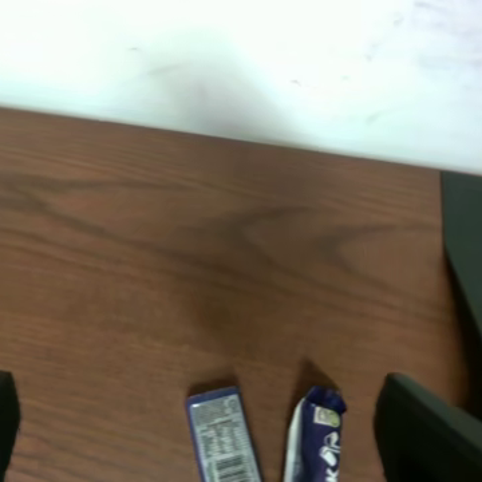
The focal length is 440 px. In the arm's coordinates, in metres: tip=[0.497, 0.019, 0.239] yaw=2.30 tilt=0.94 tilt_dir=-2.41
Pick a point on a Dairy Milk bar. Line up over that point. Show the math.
Dairy Milk bar: pixel (316, 435)
Spot straight below the gripper: (192, 445)
Error right in the image ≈ 0.083 m
Error up in the image ≈ 0.006 m
Image right, in the arm's axes = (cos(yaw), sin(yaw)) = (cos(2.30), sin(2.30)) = (-0.666, 0.746)
Image up, in the arm's axes = (-sin(yaw), cos(yaw)) = (-0.746, -0.666)
Move = error right · image right + error up · image up = 0.083 · (-0.666, 0.746) + 0.006 · (-0.746, -0.666) = (-0.060, 0.058) m
Goal = tip + move = (0.497, 0.019) + (-0.060, 0.058) = (0.437, 0.077) m
Distance to move = √((-0.060)² + 0.058²) = 0.083 m
Already lined up (within 0.02 m)? 0.083 ≥ 0.02, so no
